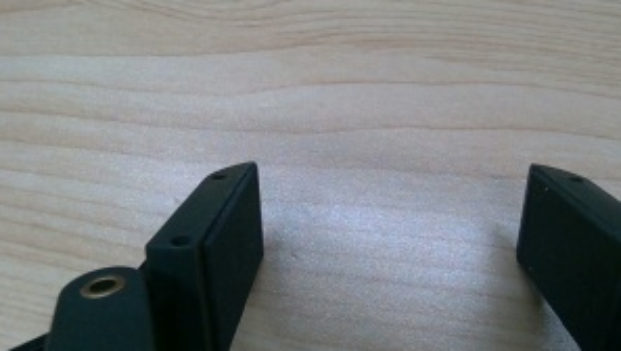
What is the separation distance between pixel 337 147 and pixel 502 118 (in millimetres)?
48

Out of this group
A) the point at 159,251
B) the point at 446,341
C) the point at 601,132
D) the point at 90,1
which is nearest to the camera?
the point at 159,251

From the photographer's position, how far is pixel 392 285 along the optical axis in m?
0.10

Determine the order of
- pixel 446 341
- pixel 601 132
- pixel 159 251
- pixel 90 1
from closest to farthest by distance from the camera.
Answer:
pixel 159 251 → pixel 446 341 → pixel 601 132 → pixel 90 1

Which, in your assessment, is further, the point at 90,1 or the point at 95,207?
the point at 90,1

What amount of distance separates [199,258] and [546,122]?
0.10 meters

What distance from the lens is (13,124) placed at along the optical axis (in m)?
0.13

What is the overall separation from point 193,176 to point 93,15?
7.3 cm

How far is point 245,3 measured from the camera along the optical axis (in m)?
0.15

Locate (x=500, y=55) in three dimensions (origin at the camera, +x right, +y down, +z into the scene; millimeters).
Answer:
(59, -37, 135)

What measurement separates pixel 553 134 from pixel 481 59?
3.2 centimetres

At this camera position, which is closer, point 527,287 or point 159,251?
point 159,251

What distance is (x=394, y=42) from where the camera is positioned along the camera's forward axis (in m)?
0.14

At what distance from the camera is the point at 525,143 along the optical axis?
0.392 feet

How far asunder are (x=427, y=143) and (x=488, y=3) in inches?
2.39

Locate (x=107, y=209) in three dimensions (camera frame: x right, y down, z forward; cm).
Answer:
(-5.0, 0.9, 11.9)

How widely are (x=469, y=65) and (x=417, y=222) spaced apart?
0.180 feet

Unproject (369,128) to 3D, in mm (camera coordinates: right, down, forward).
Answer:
(16, -13, 125)

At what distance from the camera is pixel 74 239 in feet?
0.38

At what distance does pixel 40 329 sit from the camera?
0.11 metres

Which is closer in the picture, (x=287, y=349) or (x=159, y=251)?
(x=159, y=251)

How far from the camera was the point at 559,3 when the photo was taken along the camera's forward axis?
5.68 inches

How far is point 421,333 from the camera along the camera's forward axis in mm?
98
